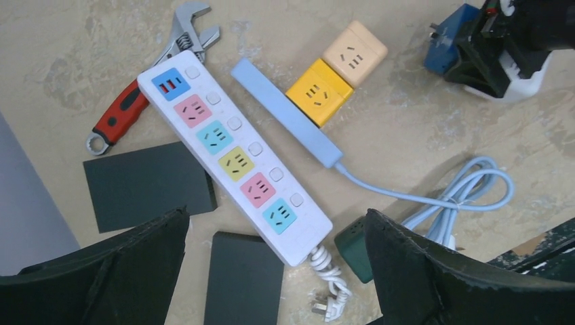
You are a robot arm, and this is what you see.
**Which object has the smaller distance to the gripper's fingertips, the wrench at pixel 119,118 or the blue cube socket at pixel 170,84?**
blue cube socket

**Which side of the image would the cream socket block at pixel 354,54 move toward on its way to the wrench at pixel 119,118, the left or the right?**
left

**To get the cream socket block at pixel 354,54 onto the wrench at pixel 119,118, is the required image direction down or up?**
down

